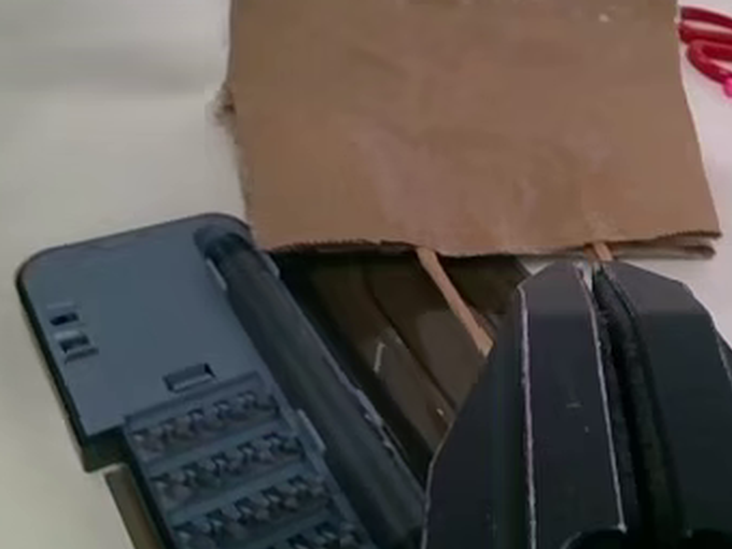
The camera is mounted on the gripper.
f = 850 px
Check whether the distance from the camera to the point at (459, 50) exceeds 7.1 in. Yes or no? yes
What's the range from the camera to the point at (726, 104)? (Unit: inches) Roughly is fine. That's 19 in.
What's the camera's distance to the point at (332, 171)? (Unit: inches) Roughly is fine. Maybe 13 in.
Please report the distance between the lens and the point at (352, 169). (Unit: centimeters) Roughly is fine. About 33 cm from the camera.
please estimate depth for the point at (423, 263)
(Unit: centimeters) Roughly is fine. Somewhere near 33 cm.
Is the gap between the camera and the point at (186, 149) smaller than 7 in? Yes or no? no
